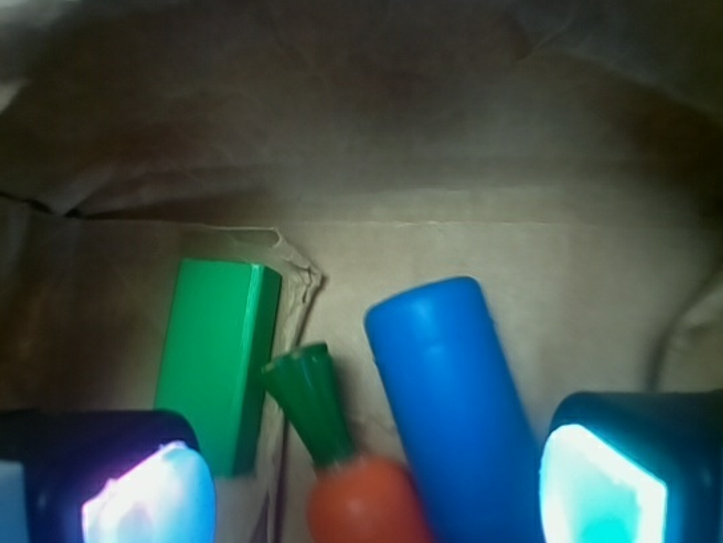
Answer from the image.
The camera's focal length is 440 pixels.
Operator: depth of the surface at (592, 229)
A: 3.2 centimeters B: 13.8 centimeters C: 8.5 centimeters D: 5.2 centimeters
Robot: B: 13.8 centimeters
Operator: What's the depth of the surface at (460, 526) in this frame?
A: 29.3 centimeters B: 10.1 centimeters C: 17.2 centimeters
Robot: B: 10.1 centimeters
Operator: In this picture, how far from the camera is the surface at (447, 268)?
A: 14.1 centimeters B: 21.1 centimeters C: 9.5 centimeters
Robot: A: 14.1 centimeters
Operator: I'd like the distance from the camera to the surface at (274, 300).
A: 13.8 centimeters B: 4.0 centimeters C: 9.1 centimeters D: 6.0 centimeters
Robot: A: 13.8 centimeters
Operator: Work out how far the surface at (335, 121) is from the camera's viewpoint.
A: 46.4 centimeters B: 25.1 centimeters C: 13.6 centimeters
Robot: C: 13.6 centimeters
